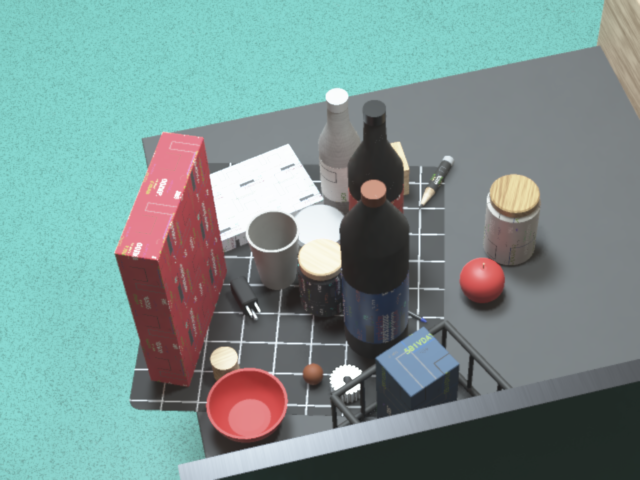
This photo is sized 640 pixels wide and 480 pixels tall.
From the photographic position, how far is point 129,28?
318.0cm

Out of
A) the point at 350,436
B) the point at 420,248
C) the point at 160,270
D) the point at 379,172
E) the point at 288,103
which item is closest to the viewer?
the point at 350,436

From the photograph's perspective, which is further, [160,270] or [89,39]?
[89,39]

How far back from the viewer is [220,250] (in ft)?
5.925

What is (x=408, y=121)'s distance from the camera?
2.026 m

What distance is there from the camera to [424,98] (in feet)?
6.741

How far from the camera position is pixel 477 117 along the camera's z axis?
6.642ft

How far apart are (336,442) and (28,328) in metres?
1.720

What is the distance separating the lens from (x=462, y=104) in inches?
80.43

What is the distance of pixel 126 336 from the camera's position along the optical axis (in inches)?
103.27

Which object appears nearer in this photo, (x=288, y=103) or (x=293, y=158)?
(x=293, y=158)

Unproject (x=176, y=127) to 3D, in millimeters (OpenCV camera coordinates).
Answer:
(-332, -260, 2970)

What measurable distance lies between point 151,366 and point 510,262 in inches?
20.80

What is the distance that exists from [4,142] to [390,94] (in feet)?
4.050

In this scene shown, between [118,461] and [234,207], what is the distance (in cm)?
77.0

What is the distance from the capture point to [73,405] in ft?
8.299

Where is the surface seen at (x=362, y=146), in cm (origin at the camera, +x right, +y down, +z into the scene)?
(5.6, -12.3, 168.6)
